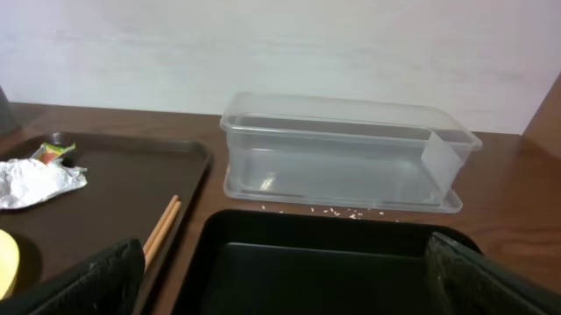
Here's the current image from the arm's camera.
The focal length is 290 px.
[INFO] sideways move to the black tray located at (281,263): right by 0.3 cm
[INFO] remaining stroke from the gripper tips to the black tray located at (281,263): 14.9 cm
[INFO] EE vertical move in image to aim at the black tray located at (281,263): down
